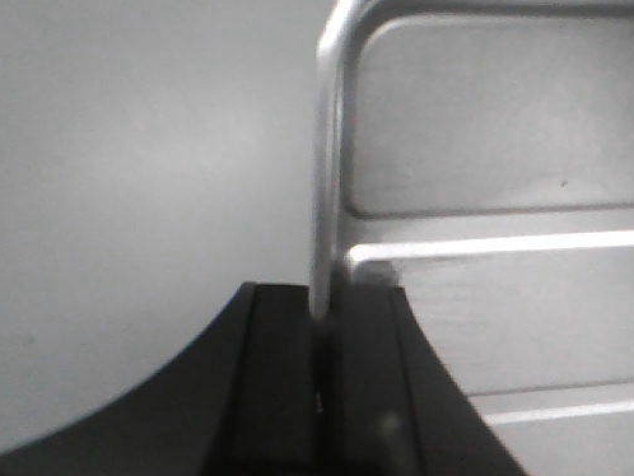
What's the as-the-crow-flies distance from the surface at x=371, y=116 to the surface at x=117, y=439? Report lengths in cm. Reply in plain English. The distance separating the surface at x=371, y=116 and the surface at x=117, y=439 is roughly 8.5 cm.
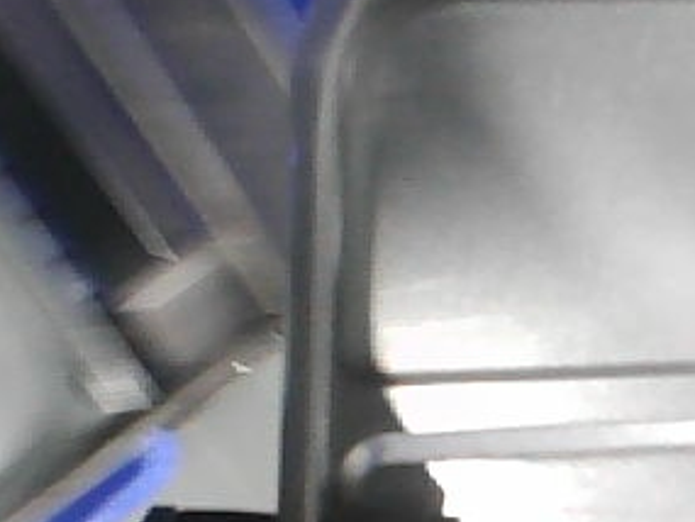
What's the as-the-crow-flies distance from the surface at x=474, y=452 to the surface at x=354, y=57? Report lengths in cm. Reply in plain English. The distance separating the surface at x=474, y=452 and the surface at x=354, y=57 is roughly 5.3 cm.
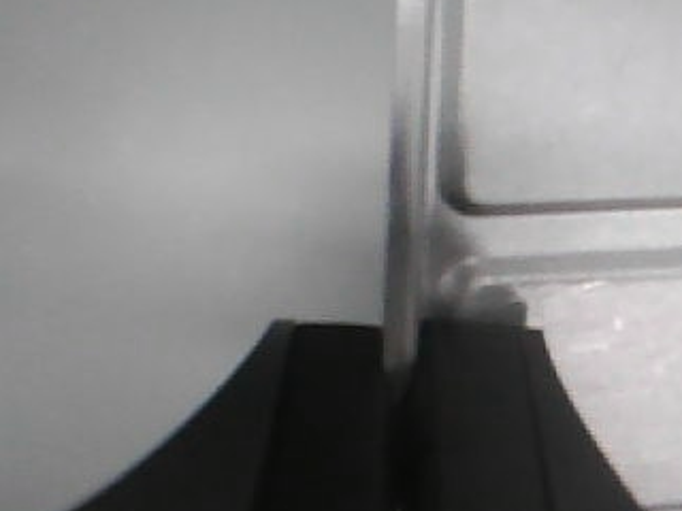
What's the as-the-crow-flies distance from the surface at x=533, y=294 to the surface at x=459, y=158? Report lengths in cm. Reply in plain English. The distance separating the surface at x=533, y=294 and the surface at x=459, y=158 is roughly 2.3 cm.
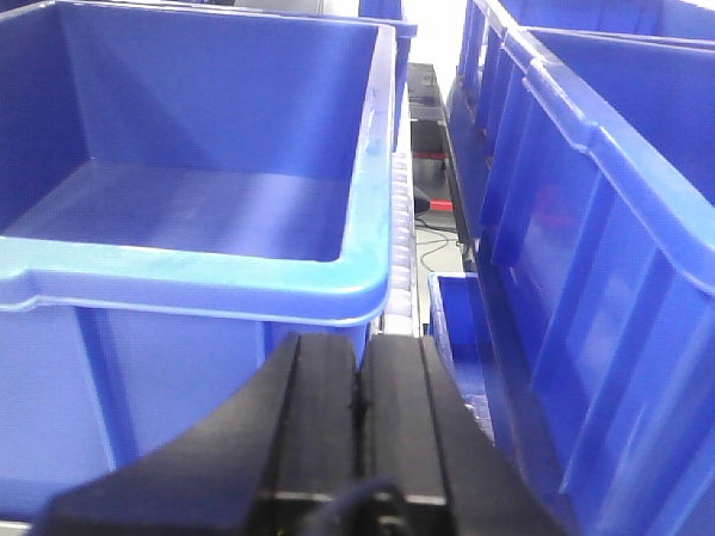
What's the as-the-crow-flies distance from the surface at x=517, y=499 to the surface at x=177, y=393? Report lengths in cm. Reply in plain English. The distance separating the surface at x=517, y=499 and the surface at x=177, y=393 is roughly 19.3 cm.
